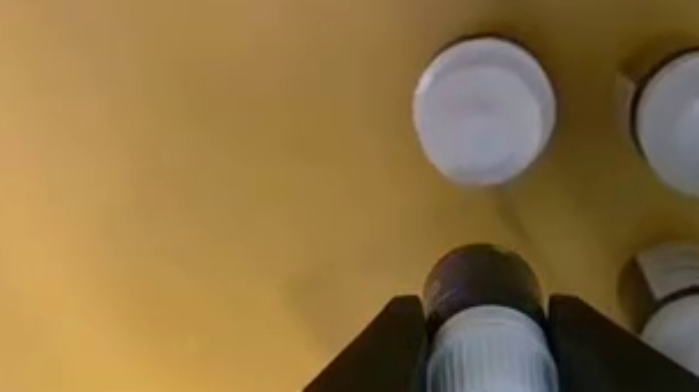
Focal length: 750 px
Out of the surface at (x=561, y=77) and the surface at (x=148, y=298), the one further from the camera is the surface at (x=148, y=298).
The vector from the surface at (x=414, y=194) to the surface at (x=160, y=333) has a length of 6 centimeters.
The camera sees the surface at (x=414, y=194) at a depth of 13 centimeters.
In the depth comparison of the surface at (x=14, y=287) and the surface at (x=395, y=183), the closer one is the surface at (x=395, y=183).
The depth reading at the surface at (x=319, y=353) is 15 centimeters.
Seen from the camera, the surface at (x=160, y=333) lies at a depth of 15 centimeters.
